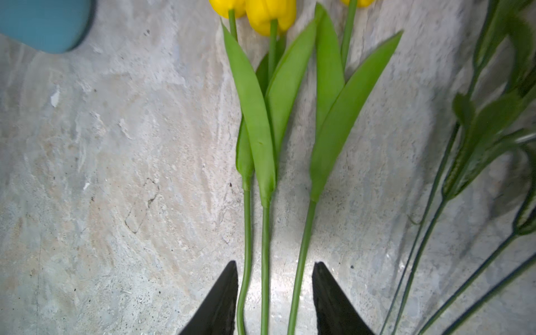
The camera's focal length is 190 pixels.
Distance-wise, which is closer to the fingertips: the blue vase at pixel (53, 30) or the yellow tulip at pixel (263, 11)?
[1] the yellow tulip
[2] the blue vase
[1]
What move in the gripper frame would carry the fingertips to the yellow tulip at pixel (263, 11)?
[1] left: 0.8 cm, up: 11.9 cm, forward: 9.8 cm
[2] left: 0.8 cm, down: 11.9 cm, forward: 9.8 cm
[1]
